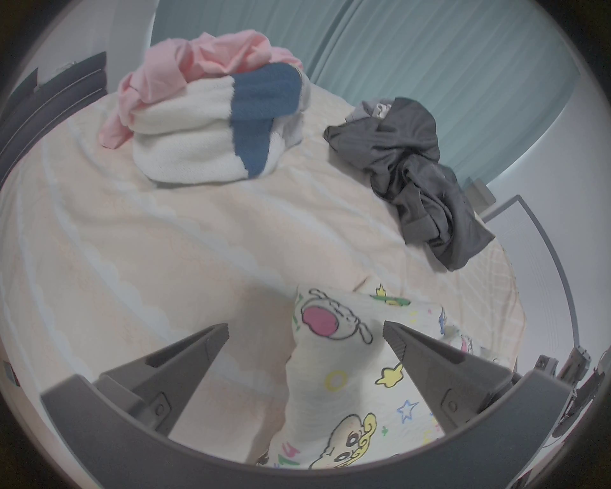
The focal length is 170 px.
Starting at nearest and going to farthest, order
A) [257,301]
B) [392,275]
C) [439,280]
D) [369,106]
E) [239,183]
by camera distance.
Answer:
1. [257,301]
2. [239,183]
3. [392,275]
4. [439,280]
5. [369,106]

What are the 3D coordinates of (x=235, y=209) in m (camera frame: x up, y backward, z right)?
(0.034, -0.153, -0.068)

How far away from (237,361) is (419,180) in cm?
31.6

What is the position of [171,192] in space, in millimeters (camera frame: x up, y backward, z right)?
(52, -132, -132)

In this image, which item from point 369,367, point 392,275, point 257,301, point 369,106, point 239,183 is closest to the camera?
point 369,367

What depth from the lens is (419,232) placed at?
0.756 ft

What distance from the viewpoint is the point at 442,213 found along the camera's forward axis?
210mm

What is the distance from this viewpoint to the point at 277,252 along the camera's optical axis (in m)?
0.152

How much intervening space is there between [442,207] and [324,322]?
0.863 feet

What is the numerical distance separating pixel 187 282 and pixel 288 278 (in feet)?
0.276

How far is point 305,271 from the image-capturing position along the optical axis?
0.510ft

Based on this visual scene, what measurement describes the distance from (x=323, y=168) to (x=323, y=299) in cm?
21.8

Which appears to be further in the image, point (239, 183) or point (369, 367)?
point (239, 183)

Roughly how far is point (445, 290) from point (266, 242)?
0.333 meters

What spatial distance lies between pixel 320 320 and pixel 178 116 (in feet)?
0.633

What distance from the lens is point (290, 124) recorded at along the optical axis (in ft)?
0.690

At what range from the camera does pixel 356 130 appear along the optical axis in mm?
250

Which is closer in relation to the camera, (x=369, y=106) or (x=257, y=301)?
(x=257, y=301)

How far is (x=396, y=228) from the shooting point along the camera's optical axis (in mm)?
266

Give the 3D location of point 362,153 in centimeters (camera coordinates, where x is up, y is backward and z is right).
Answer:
(14.0, -22.7, 8.9)

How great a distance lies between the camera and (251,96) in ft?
0.382

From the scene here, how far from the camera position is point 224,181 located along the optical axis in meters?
0.160

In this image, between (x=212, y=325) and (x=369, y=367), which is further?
(x=212, y=325)
